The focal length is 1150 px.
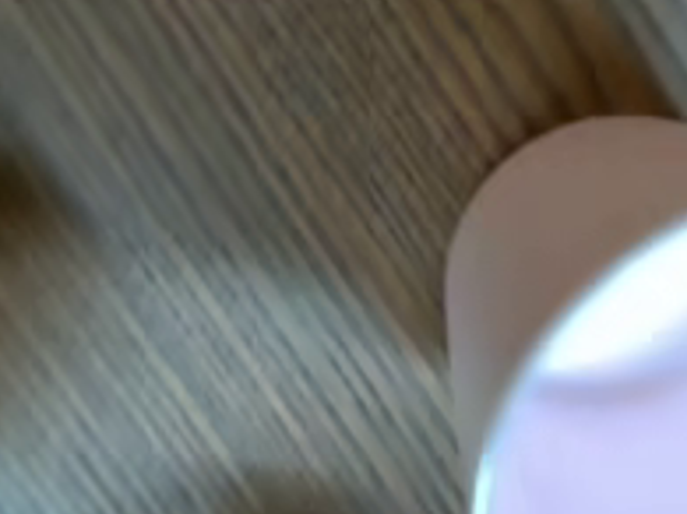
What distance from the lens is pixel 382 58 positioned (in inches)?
7.67

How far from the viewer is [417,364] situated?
213 mm

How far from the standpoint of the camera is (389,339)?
0.691ft

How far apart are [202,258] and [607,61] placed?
7.8 centimetres

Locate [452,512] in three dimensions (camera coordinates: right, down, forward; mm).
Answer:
(20, 48, 223)

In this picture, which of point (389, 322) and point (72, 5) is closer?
point (72, 5)

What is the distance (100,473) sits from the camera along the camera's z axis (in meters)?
0.215

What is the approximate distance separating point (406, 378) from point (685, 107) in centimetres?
6.9

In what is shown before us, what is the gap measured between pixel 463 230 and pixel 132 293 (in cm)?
6.0

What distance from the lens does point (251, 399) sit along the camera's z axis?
212 millimetres

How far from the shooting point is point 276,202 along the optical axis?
201 millimetres

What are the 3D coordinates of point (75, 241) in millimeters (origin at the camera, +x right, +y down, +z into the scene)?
(-48, -3, 201)

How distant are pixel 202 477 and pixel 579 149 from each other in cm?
9.3

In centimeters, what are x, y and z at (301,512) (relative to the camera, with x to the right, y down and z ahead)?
(-0.9, 4.8, 22.0)

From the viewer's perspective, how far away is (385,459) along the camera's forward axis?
218 mm

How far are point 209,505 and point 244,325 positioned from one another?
37 mm

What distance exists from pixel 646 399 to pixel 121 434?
0.095m

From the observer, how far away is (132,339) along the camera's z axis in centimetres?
20.7

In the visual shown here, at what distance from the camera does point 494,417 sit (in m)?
0.131
